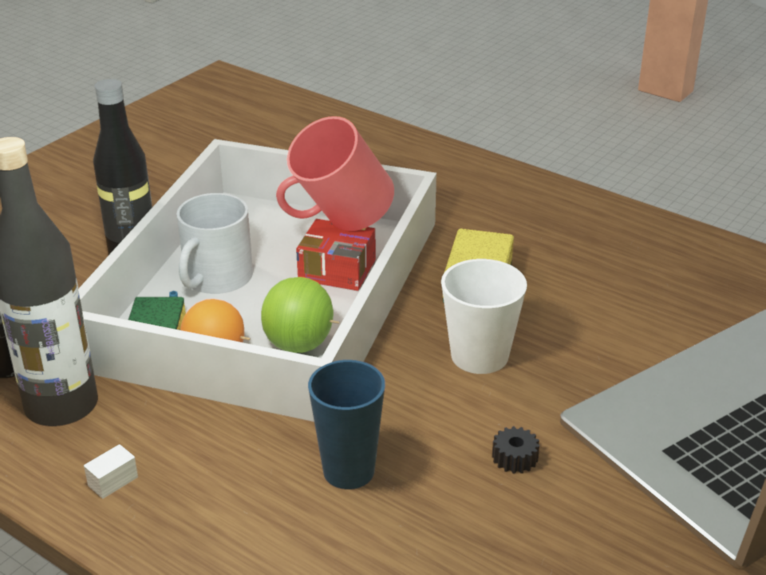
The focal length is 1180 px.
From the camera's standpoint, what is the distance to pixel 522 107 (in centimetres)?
340.8

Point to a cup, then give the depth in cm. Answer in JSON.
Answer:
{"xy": [482, 326], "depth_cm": 121.3}

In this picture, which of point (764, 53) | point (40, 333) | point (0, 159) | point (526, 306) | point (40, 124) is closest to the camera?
point (0, 159)

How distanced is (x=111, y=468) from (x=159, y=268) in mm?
366

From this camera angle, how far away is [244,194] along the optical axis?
1559mm

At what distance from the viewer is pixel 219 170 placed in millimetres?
1544

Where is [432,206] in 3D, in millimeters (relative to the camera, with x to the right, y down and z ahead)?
(63, -102, 1477)

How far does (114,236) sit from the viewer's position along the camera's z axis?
1397 mm

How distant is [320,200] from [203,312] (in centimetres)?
20.9

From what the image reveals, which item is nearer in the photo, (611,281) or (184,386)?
(184,386)

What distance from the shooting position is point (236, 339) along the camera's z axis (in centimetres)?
124.3

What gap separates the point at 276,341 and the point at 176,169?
46.3 cm

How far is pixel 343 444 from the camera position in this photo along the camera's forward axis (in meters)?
1.080

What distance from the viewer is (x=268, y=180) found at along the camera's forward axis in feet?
5.035

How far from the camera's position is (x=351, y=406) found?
1.129 m

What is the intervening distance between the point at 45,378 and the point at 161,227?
0.302 metres

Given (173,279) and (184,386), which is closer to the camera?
(184,386)

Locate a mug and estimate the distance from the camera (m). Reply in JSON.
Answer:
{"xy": [215, 248], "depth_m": 1.342}

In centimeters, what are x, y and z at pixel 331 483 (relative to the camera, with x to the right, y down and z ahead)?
(-4.9, 18.7, 112.4)
